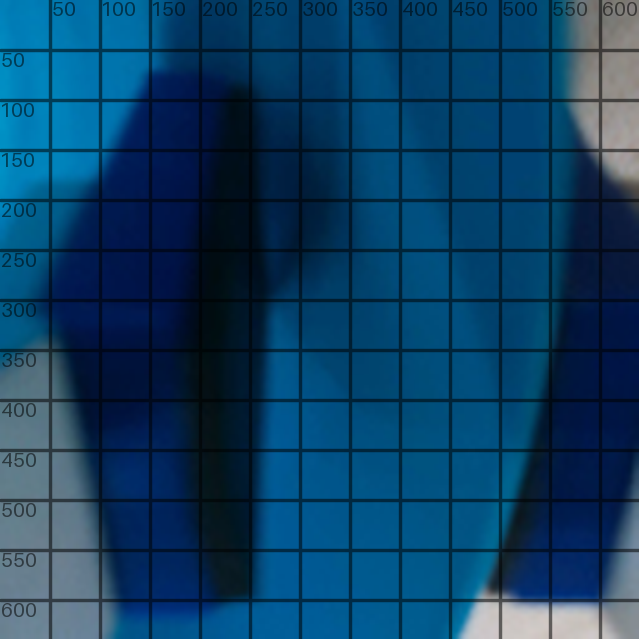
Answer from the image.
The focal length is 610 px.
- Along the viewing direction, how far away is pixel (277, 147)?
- approx. 0.079 metres
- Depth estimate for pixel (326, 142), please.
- approx. 0.074 metres
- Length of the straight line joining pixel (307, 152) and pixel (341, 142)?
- approx. 0.006 metres
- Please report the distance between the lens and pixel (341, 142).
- approx. 0.073 metres
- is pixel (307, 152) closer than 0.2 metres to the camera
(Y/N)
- Y
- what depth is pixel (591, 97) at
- approx. 0.079 metres
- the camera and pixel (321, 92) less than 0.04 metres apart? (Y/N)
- N
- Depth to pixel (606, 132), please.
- approx. 0.081 metres
